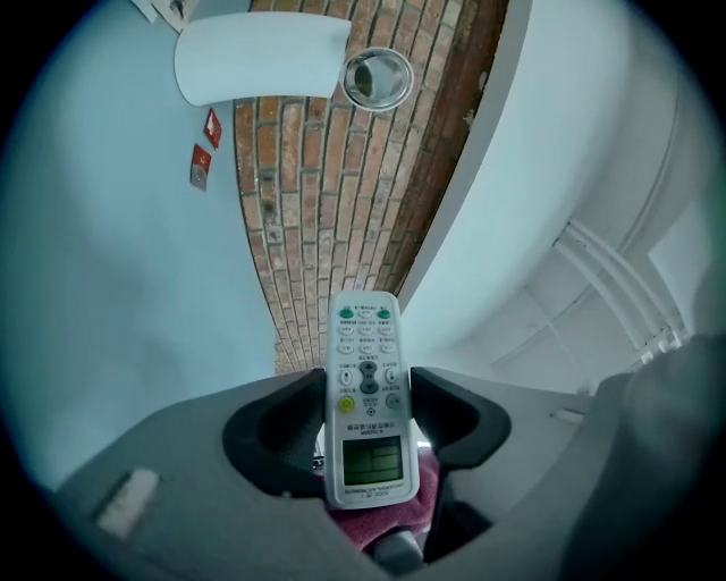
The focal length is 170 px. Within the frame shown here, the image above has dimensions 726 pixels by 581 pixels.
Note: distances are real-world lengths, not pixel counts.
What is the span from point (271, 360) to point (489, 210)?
1.103 meters

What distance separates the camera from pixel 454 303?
1087 mm

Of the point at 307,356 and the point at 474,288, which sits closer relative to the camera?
the point at 474,288

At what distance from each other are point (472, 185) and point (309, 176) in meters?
0.495

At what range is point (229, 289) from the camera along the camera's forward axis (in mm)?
346

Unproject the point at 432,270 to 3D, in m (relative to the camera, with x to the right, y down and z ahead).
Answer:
(0.281, -0.063, 0.703)

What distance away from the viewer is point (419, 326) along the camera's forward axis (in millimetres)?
1154

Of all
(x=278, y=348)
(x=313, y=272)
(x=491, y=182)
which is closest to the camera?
(x=491, y=182)

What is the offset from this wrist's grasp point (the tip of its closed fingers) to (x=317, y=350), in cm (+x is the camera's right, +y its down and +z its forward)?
(-38.8, 43.9, 111.3)

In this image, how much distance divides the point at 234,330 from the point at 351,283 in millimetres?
529

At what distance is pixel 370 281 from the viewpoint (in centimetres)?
84.1

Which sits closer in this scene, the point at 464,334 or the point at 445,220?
the point at 445,220

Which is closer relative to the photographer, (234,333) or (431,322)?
(234,333)

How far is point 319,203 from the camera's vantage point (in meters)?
0.486

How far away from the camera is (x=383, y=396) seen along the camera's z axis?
79 millimetres

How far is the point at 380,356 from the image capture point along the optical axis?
8.9 cm

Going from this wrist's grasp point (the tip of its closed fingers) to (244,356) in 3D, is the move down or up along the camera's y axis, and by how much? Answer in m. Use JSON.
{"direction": "down", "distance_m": 0.141}

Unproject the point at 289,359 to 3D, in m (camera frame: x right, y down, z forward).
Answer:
(-0.601, 0.576, 1.203)

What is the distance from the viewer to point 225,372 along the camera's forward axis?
0.875 ft

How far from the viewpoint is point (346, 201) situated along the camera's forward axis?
50.9 cm

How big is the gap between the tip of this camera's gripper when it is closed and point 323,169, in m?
0.503

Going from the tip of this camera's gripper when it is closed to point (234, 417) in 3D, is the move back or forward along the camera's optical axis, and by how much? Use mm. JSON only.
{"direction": "back", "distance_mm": 73}

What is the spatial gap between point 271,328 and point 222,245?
55.6 cm

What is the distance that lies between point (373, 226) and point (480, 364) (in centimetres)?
268.9

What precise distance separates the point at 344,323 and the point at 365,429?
57 millimetres

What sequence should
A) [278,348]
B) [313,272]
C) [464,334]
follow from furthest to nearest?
[464,334] > [278,348] > [313,272]

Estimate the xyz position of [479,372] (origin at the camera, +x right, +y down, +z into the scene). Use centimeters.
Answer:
(165.8, 129.6, 210.2)
